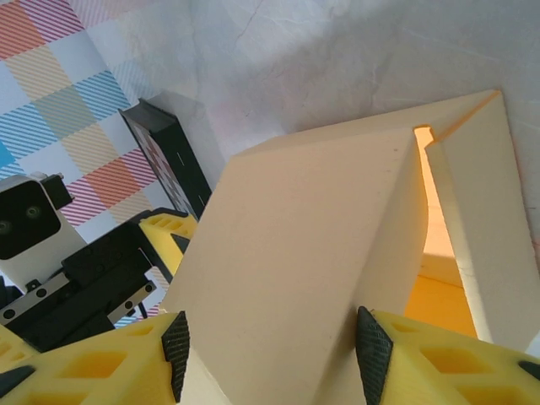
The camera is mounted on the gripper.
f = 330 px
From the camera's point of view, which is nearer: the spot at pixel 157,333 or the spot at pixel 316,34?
Pretty sure it's the spot at pixel 157,333.
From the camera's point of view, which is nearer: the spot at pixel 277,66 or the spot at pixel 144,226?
Pretty sure it's the spot at pixel 277,66.
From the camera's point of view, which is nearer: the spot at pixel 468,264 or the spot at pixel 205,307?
Pretty sure it's the spot at pixel 468,264.
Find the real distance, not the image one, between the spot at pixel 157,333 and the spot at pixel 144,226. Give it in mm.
179 mm or so.
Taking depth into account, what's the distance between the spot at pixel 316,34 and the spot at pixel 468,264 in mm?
Approximately 125 mm.
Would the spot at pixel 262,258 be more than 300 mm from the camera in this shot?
No
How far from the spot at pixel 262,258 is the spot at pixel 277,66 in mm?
It's about 130 mm.
